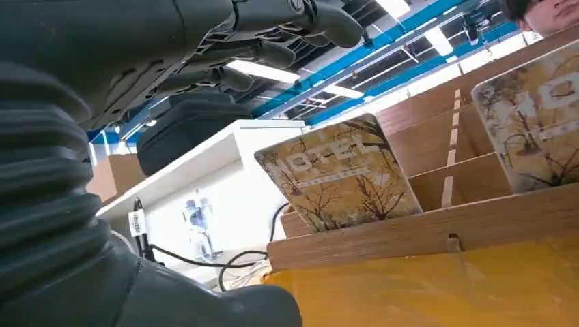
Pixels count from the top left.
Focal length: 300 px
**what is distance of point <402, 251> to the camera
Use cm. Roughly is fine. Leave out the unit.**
11

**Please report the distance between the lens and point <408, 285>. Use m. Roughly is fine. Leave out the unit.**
0.11

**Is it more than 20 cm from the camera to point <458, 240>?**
nope

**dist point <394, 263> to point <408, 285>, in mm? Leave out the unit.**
9

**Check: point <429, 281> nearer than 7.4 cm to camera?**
nope

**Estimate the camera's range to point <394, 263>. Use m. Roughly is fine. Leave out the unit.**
0.11

